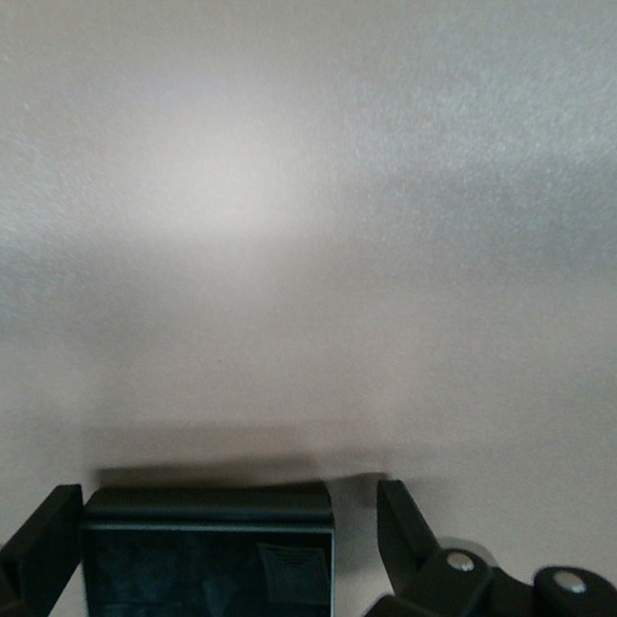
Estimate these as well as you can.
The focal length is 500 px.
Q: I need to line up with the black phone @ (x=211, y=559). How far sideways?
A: 4 mm to the left
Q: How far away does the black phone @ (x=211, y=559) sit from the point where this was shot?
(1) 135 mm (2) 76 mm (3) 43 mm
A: (1)
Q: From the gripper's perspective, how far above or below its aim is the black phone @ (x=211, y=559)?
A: 5 mm down
